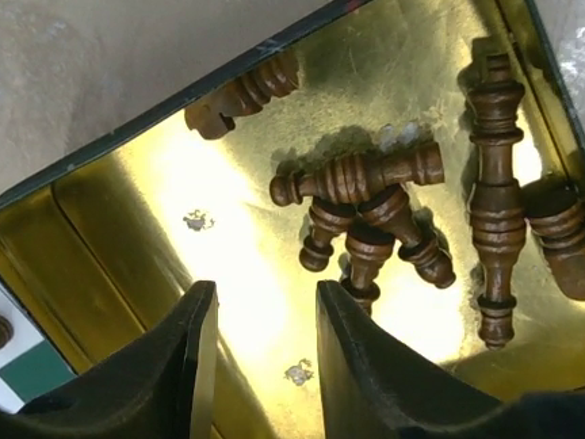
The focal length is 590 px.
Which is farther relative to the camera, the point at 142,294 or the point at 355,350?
the point at 142,294

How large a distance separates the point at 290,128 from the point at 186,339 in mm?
115

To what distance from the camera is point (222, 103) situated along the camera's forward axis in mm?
187

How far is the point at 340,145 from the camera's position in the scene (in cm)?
20.4

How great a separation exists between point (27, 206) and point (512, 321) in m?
0.18

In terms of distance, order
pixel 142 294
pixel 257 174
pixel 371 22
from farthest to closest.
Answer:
pixel 142 294 → pixel 257 174 → pixel 371 22

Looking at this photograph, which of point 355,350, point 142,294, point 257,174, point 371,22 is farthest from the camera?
point 142,294

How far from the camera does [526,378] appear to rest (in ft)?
0.76

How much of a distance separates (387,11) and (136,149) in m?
0.10

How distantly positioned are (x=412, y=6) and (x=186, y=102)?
8.1 cm

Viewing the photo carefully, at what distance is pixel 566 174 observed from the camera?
0.20 metres

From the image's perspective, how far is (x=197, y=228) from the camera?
22.2 centimetres

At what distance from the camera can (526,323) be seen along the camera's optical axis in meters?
0.22

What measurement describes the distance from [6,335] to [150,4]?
0.15m

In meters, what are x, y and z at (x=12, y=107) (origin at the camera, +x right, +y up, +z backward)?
(-0.104, 0.042, -0.215)

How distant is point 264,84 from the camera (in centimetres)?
18.2

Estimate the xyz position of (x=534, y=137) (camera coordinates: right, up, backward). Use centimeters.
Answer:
(7.9, 2.7, -19.5)

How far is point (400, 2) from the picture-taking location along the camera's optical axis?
184 mm

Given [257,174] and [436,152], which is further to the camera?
[257,174]

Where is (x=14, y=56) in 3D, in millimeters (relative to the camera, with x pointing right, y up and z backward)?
(-100, 59, -208)

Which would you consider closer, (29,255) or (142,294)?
(29,255)

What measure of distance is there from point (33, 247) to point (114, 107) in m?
0.06

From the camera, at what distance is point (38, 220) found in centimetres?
20.8
